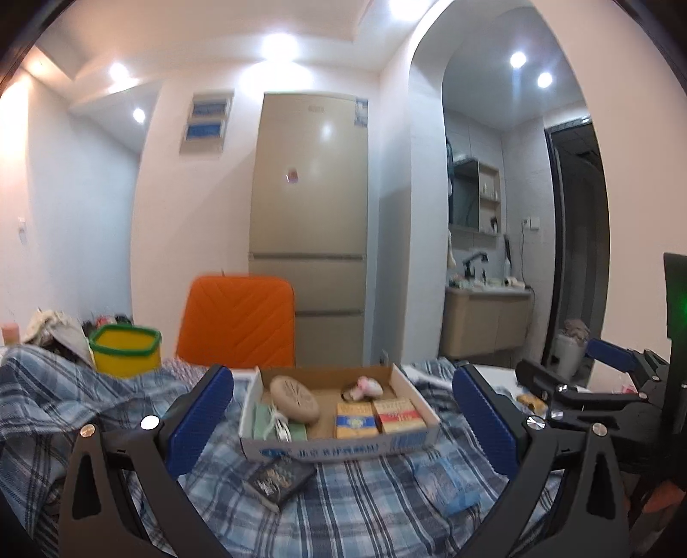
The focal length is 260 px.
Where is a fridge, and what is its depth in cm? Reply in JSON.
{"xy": [308, 231], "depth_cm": 110.2}
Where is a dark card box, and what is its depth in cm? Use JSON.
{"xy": [280, 476], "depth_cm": 20.6}
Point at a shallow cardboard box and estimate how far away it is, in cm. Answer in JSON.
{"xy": [338, 445], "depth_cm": 25.9}
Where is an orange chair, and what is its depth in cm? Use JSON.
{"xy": [238, 323], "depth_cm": 67.6}
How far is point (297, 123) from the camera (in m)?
1.024
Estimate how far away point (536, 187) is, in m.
1.596
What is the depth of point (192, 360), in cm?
65.8
